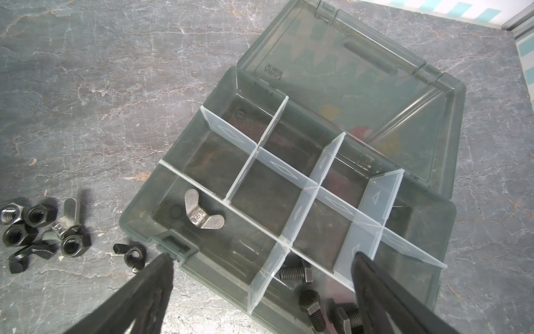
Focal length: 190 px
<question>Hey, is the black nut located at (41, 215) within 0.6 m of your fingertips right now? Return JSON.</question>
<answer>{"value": true}</answer>
